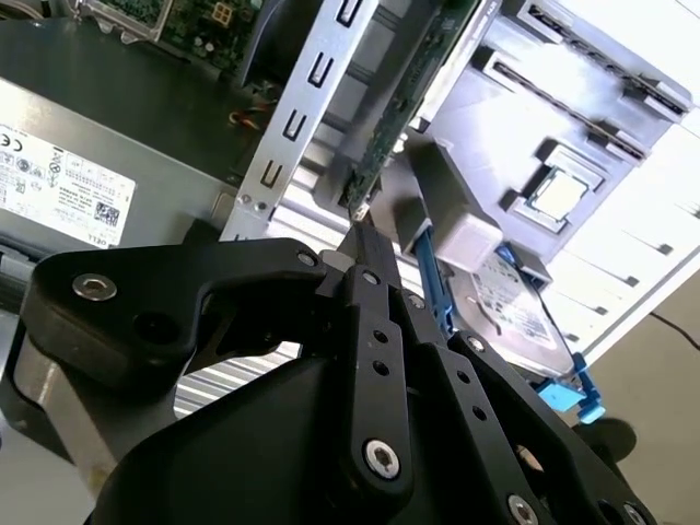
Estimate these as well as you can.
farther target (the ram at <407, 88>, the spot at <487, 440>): The ram at <407, 88>
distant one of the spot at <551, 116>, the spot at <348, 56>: The spot at <551, 116>
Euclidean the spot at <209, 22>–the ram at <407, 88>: 13.6 cm
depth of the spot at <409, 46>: 29.9 cm
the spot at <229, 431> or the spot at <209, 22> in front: The spot at <229, 431>
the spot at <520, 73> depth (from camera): 29.7 cm
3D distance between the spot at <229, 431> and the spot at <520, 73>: 31.2 cm
